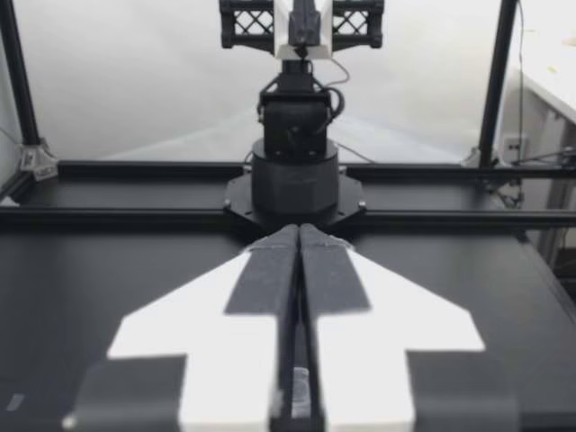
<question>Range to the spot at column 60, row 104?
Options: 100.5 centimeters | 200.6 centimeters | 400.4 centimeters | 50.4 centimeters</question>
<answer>100.5 centimeters</answer>
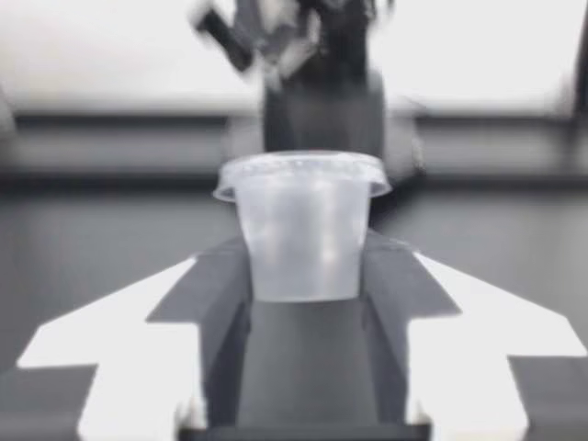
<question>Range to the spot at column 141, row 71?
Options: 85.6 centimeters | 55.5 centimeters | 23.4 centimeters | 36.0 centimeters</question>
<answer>85.6 centimeters</answer>
